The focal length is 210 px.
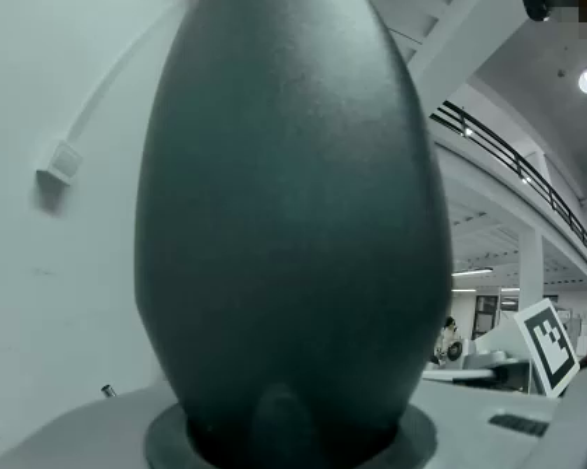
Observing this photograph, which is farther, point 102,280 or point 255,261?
point 102,280

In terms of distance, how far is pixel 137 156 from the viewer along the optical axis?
68.8 cm

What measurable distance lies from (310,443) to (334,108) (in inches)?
3.72

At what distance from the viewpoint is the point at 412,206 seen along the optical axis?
0.047 meters

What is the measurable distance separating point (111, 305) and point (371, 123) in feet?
3.192

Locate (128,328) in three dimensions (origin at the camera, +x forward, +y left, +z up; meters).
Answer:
(0.744, 0.750, -0.404)

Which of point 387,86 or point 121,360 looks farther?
point 121,360

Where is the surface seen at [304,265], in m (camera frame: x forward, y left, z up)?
(0.045, -0.002, -0.007)

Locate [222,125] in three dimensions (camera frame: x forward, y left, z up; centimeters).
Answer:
(4.9, 1.7, 2.7)

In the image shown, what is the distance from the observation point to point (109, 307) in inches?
24.51

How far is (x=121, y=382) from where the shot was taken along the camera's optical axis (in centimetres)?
65.4

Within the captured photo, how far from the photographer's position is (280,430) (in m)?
0.046

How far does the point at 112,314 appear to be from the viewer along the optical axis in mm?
641

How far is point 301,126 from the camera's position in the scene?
49mm

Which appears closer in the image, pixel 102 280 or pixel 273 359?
pixel 273 359

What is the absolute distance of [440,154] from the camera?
1685 millimetres

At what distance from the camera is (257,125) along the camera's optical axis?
0.159ft

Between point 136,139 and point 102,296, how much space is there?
58.9cm
